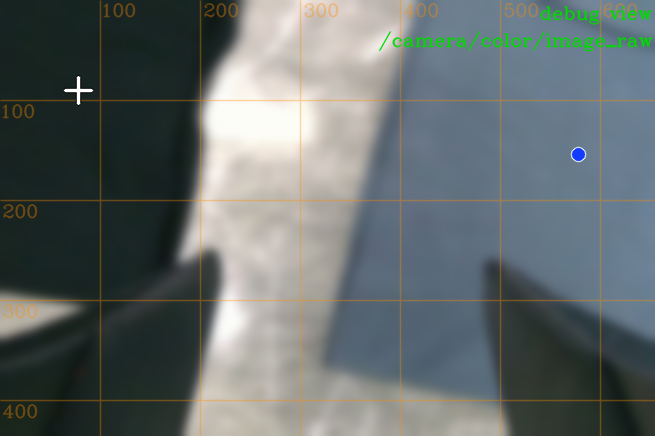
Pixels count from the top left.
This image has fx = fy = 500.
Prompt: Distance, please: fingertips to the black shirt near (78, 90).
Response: 17.1 cm

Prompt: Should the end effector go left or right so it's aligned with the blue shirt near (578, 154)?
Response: right

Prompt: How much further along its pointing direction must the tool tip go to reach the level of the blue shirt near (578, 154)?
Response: 13.2 cm

